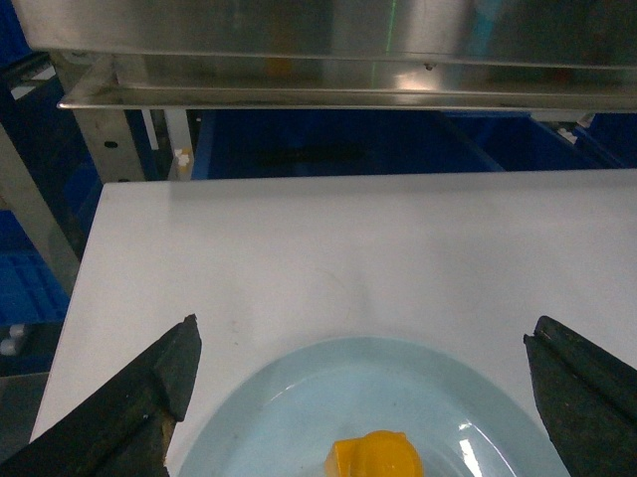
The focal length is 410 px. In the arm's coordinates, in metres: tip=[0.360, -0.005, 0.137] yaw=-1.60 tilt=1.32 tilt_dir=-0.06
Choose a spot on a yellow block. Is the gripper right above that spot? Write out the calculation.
Yellow block: pixel (376, 455)
Going straight down, the gripper lands at: (331, 447)
Offset right in the image ≈ 0.014 m
Offset up in the image ≈ -0.007 m
Image right, in the arm's axes = (cos(yaw), sin(yaw)) = (cos(-1.60), sin(-1.60)) = (-0.029, -1.000)
Image up, in the arm's axes = (-sin(yaw), cos(yaw)) = (1.000, -0.029)
Move = offset right × image right + offset up × image up = 0.014 × (-0.029, -1.000) + (-0.007) × (1.000, -0.029) = (-0.007, -0.014) m
Goal = tip + move = (0.360, -0.005) + (-0.007, -0.014) = (0.353, -0.019) m
Distance to move = √((-0.007)² + (-0.014)²) = 0.016 m
Lined up (within 0.02 m)? 0.016 < 0.02, so yes
